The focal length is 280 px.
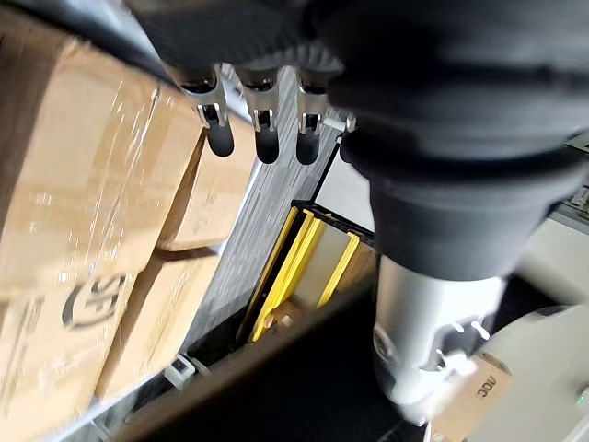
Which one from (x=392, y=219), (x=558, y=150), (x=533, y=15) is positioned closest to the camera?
(x=533, y=15)

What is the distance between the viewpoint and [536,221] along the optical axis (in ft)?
0.299

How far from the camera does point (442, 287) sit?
10.5 centimetres

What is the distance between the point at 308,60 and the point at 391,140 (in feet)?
0.104

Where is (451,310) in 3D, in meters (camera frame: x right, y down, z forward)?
(0.059, 0.032, 0.110)

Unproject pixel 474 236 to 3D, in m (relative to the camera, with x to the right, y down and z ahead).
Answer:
(0.056, 0.002, 0.091)

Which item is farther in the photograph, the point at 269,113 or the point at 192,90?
the point at 269,113

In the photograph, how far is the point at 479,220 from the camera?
8.6 centimetres

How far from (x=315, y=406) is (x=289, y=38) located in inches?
6.48

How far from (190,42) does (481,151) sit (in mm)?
79

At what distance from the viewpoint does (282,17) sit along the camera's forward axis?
6.3 centimetres

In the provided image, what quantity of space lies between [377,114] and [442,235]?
5.1cm

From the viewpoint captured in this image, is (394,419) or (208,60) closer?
(208,60)

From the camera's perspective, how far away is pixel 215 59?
3.27 inches

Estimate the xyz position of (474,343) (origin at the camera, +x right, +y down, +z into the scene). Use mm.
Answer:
(77, 51, 124)

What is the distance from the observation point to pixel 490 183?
6.6cm

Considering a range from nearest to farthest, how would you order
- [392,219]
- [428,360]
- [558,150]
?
[558,150]
[392,219]
[428,360]

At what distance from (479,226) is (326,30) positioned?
0.235 ft

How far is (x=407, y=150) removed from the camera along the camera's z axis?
0.066 m

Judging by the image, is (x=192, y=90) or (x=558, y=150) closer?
(x=558, y=150)

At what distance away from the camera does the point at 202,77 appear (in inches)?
4.12

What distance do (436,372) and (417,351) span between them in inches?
0.74

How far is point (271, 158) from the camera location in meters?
0.204
